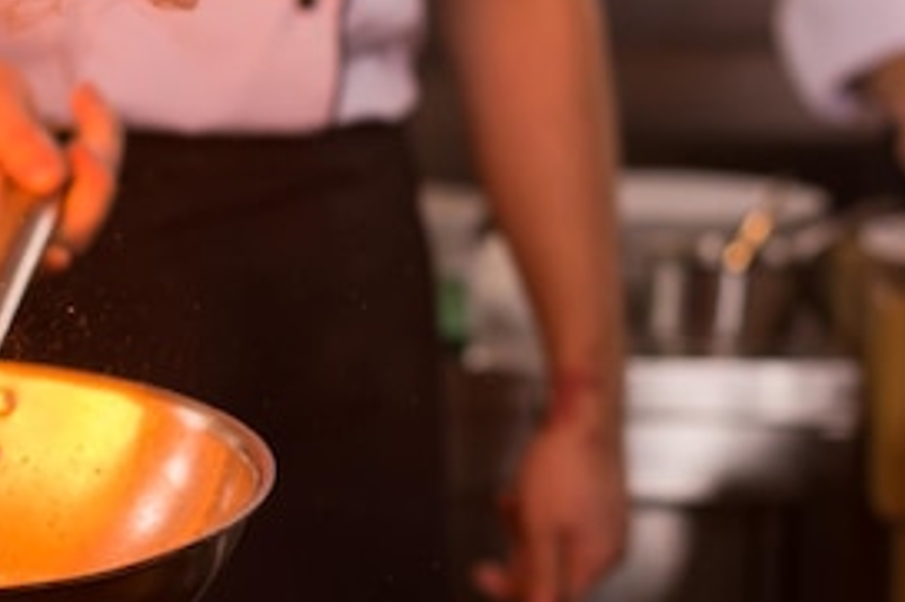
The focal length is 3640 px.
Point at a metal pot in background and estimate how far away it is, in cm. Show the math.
Location: (683, 271)
Opposite edges: (464, 304), (843, 237)
Size in pixels = √((843 − 464)² + (304 − 237)²) = 385 px
True size ≈ 30.3 cm
Distance from the camera = focal length × true size ÷ size in pixels = 3640 × 30.3 ÷ 385 = 286.5 cm
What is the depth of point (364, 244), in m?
2.182
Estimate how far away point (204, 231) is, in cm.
213.4
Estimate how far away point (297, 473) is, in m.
2.150
